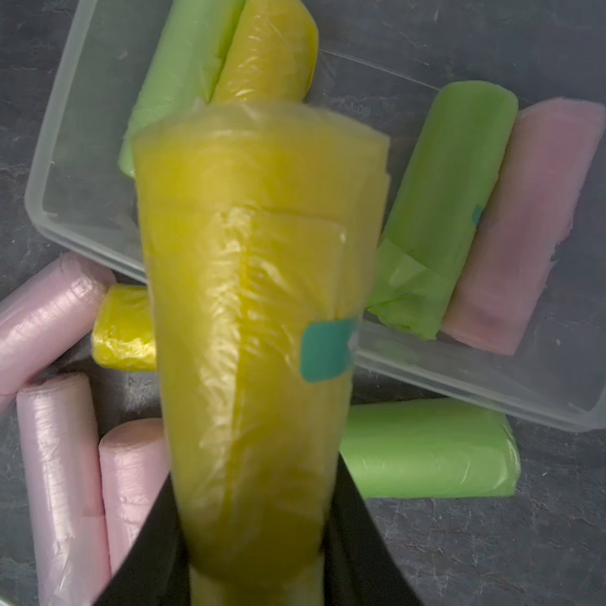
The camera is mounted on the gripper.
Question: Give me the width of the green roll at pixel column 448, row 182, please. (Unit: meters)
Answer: approximately 0.048 m

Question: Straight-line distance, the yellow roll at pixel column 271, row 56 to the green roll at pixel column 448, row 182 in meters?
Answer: approximately 0.125 m

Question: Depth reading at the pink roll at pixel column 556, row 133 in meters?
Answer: approximately 0.209 m

